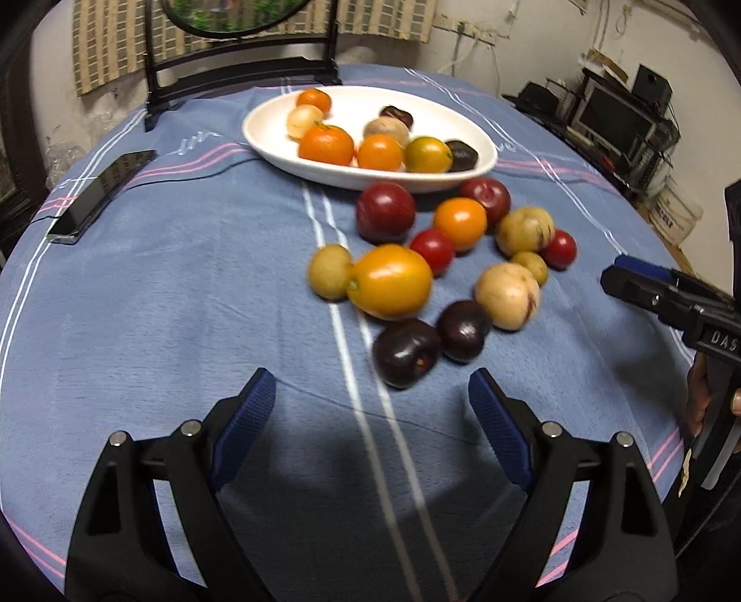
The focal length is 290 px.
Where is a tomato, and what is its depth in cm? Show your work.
Position in the image: (430, 243)
Opposite edges: (420, 232), (449, 265)
Size in pixels = √((449 - 420)² + (265 - 232)²) = 44 px
Actual size ≈ 2.5 cm
Distance = focal length · actual size / size in pixels = 290 · 2.5 / 44 = 16.5 cm
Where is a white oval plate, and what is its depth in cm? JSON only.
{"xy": [356, 105], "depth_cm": 31.5}
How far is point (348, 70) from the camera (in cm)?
50.1
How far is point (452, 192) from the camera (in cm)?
22.7
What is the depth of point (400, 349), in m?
0.12
